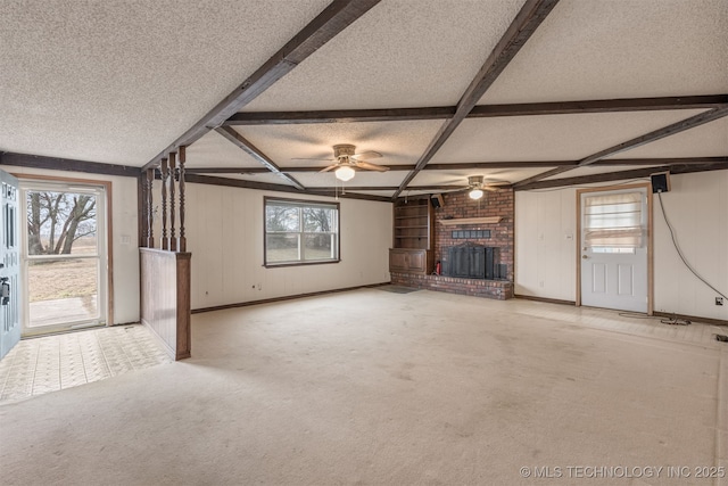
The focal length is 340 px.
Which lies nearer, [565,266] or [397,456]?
[397,456]

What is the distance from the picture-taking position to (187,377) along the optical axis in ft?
9.90

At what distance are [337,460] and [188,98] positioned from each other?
103 inches

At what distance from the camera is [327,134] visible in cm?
341

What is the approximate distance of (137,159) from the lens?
4.43 metres

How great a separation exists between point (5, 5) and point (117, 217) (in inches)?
152

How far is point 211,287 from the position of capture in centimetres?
568

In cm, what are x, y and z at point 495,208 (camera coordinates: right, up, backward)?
(275, 71, -711)

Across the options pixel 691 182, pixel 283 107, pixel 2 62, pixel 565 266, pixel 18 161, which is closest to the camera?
pixel 2 62

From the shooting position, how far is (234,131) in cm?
324

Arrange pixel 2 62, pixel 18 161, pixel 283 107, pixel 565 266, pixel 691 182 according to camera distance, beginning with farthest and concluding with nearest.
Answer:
pixel 565 266
pixel 691 182
pixel 18 161
pixel 283 107
pixel 2 62

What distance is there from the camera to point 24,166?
405cm

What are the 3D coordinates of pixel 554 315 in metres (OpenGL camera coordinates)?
(2.95, -1.13, -5.27)

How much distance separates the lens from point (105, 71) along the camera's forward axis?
2068 millimetres

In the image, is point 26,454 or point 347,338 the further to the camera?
point 347,338

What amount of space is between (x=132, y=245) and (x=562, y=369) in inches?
220

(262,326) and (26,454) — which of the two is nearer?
(26,454)

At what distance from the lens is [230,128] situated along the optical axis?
314 cm

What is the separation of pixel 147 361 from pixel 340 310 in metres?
2.89

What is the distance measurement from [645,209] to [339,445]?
5848 mm

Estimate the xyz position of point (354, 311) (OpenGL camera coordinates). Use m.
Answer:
(-0.16, -1.12, -5.59)

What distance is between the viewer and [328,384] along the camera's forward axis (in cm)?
287

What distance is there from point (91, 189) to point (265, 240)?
2.65m
